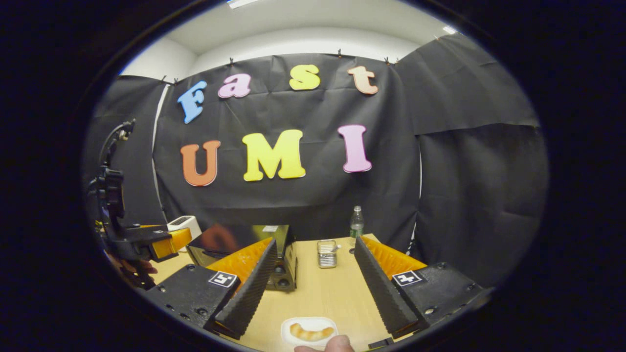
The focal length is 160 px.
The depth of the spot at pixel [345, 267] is 20.2 inches.
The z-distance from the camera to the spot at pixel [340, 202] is 34.8 inches.
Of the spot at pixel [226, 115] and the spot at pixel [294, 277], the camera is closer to the spot at pixel [294, 277].
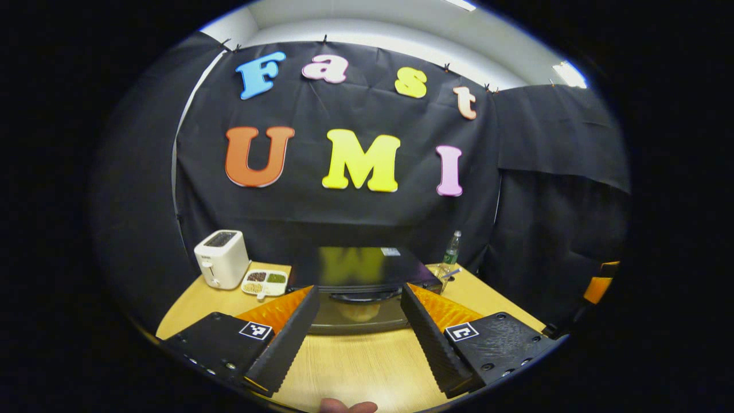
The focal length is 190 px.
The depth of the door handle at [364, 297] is 11.1 inches.
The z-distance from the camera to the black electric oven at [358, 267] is 15.2 inches.
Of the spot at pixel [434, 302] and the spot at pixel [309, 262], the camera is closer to the spot at pixel [434, 302].
